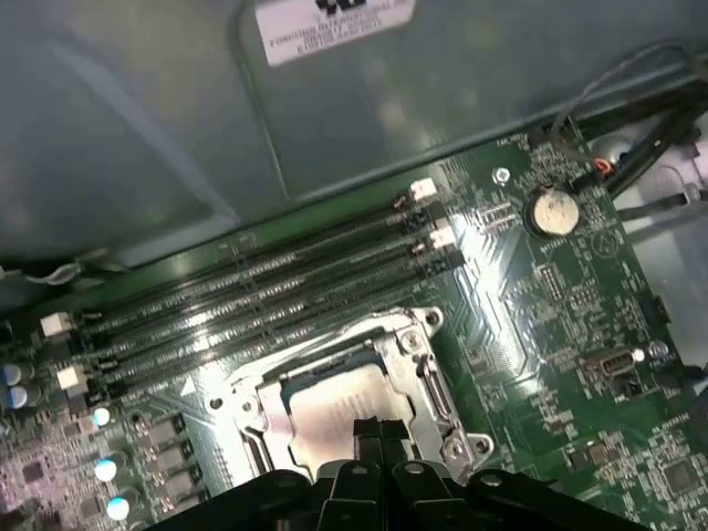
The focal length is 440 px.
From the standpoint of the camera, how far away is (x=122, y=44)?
0.222ft

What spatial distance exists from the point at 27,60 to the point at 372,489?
0.105 meters

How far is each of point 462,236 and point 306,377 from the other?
89 mm

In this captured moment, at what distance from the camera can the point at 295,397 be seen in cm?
17.2

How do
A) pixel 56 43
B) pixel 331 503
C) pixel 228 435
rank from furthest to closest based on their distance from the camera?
pixel 228 435 → pixel 331 503 → pixel 56 43

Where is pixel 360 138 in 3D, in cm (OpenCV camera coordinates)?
(0.2, -4.3, 14.2)

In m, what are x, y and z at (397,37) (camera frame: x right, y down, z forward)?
(0.009, -0.050, 0.093)

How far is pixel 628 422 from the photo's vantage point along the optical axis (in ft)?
0.611

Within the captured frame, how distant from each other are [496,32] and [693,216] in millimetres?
171

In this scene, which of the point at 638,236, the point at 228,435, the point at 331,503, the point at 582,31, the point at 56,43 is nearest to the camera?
the point at 56,43

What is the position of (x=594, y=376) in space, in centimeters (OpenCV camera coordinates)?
(10.4, 4.6, 18.7)

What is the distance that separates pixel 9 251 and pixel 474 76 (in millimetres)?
149

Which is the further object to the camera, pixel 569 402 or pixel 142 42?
pixel 569 402

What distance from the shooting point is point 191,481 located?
0.168 meters

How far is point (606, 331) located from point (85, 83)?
20.3 cm

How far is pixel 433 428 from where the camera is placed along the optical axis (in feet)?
0.573

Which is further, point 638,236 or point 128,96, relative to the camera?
point 638,236

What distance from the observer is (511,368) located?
18.6 centimetres

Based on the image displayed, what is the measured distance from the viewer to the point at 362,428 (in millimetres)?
156

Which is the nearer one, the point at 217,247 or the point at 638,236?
the point at 217,247

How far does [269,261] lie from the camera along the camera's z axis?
0.183m

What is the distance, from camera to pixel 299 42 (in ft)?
0.272

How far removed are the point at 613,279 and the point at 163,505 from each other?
212 millimetres
